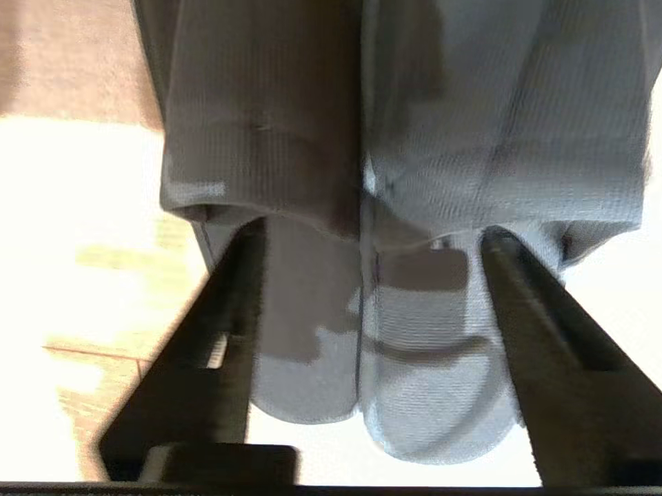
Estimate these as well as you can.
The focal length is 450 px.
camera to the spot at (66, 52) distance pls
16.6 centimetres

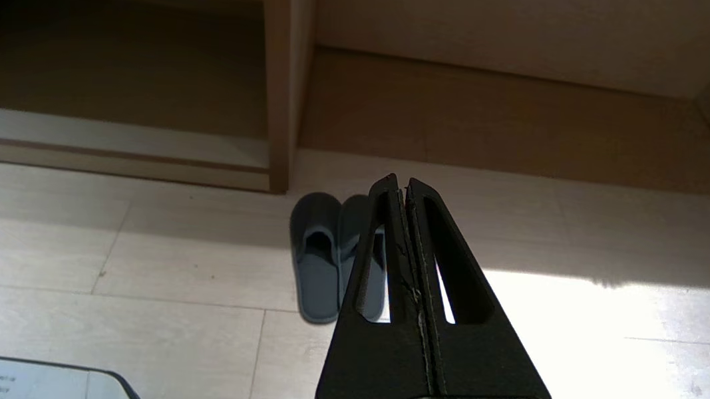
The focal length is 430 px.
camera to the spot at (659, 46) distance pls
114.1 centimetres

